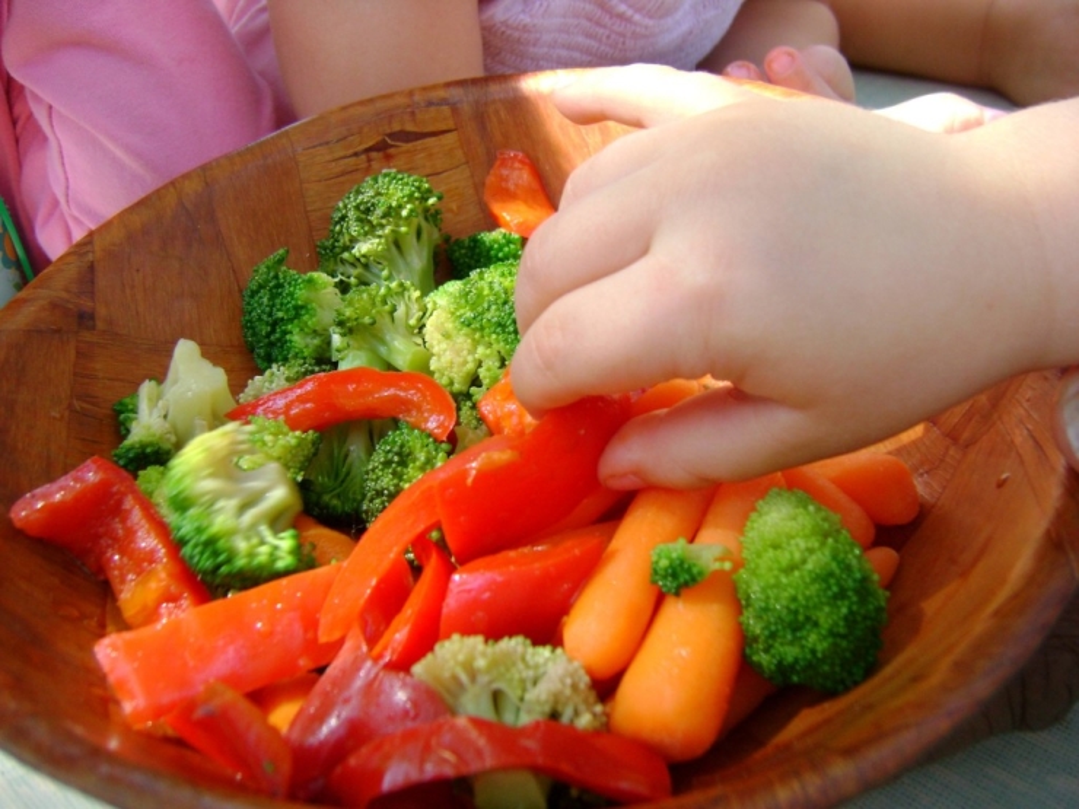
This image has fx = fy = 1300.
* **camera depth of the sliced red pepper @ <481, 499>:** 0.248 m.
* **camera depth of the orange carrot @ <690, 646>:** 0.229 m.
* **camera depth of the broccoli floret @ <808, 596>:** 0.225 m.
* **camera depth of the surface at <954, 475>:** 0.261 m.
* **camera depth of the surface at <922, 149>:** 0.223 m.
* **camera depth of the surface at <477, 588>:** 0.238 m.
